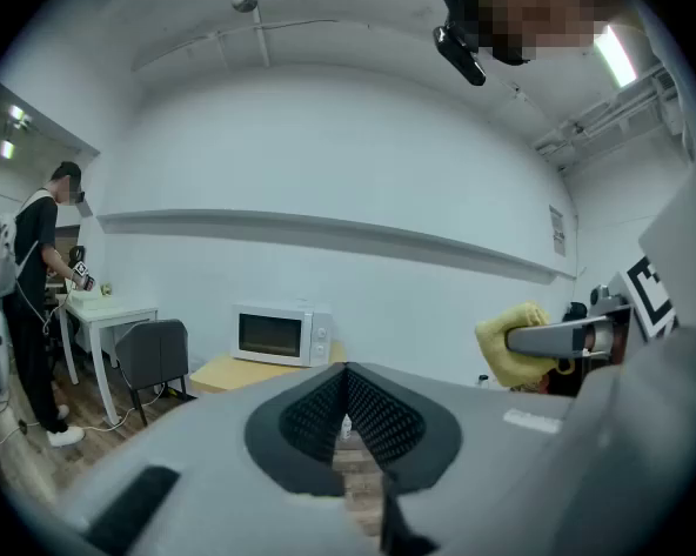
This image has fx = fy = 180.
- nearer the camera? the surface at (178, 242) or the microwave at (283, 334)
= microwave at (283, 334)
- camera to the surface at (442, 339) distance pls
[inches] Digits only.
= 48.9
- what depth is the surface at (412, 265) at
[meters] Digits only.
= 1.240
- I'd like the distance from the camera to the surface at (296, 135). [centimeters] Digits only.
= 99.8
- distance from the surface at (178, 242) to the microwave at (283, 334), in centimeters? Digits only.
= 120.7
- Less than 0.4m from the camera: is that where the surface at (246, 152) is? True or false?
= False.
